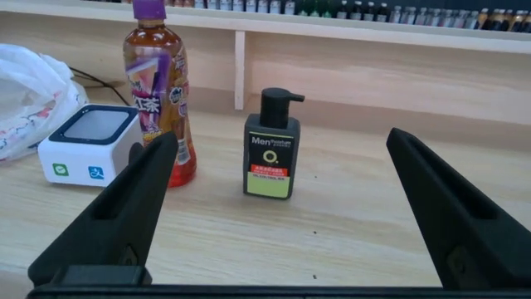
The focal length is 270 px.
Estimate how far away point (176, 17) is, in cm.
50.4
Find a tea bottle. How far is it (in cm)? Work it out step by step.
Location: (158, 91)
Endpoints: (133, 96), (188, 89)
Size in the image = sqrt((188 - 133)^2 + (96 - 89)^2) = 55 px
Physical size ≈ 5.9 cm
Distance = focal length * physical size / size in the image = 270 * 5.9 / 55 = 29.0 cm
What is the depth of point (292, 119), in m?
0.316
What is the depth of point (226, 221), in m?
0.317
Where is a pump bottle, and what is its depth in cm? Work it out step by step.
Location: (272, 149)
Endpoints: (244, 139), (298, 146)
Size in the image = sqrt((298 - 244)^2 + (146 - 139)^2) = 54 px
Physical size ≈ 6.2 cm
Distance = focal length * physical size / size in the image = 270 * 6.2 / 54 = 31.0 cm
